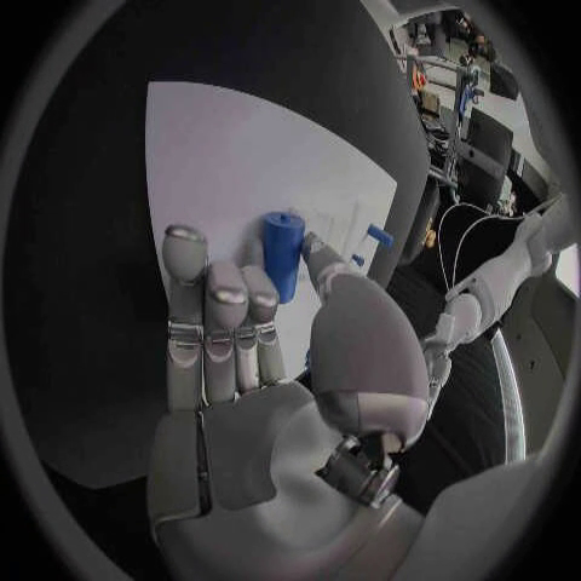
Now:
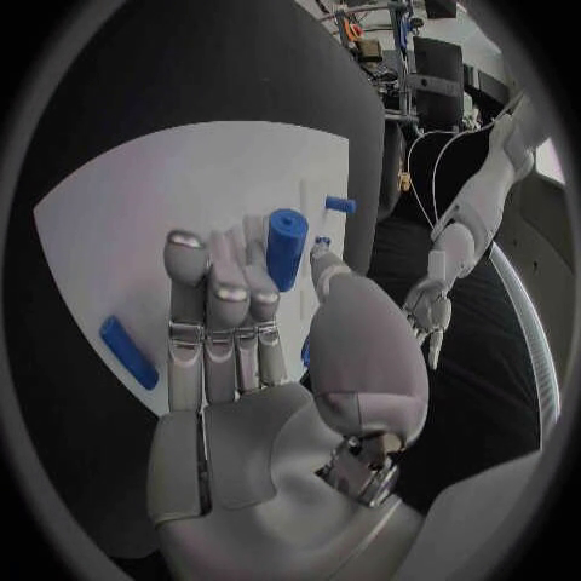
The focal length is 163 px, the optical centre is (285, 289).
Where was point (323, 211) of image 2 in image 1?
[364, 235]
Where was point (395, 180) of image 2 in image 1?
[422, 234]
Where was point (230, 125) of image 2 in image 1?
[323, 130]
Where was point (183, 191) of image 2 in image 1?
[278, 162]
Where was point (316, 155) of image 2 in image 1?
[371, 185]
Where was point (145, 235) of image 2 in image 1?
[238, 179]
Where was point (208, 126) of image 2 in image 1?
[309, 122]
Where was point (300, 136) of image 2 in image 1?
[365, 164]
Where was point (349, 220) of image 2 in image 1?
[378, 252]
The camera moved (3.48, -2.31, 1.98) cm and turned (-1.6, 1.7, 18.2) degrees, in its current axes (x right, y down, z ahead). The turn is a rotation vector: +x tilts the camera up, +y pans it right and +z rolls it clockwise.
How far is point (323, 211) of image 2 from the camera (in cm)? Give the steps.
Match in image 1: (364, 235)
Lens distortion: too large to triangulate
Depth ≈ 22.5 cm
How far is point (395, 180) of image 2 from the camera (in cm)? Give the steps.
Match in image 1: (422, 234)
Lens distortion: too large to triangulate
Depth ≈ 102.9 cm
